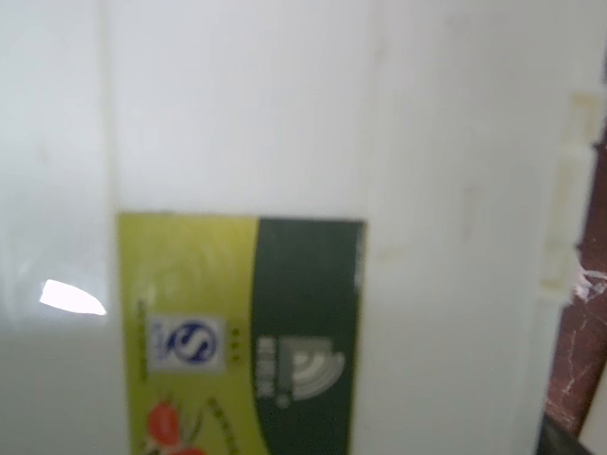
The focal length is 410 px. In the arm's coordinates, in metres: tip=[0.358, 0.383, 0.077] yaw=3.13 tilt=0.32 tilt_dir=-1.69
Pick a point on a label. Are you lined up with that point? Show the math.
Label: at (242, 292)
Where the gripper would land: (284, 293)
Error right in the image: about -0.007 m
Error up in the image: about 0.042 m
Image right, in the arm's axes = (cos(yaw), sin(yaw)) = (cos(3.13), sin(3.13)) = (-1.000, 0.012)
Image up, in the arm's axes = (-sin(yaw), cos(yaw)) = (-0.012, -1.000)
Move = error right * image right + error up * image up = -0.007 * (-1.000, 0.012) + 0.042 * (-0.012, -1.000) = (0.006, -0.042) m
Target = tip + move = (0.358, 0.383) + (0.006, -0.042) = (0.364, 0.341) m
Length of the move = sqrt(0.006^2 + (-0.042)^2) = 0.042 m
Lined up (within 0.02 m)? 0.042 >= 0.02, so no
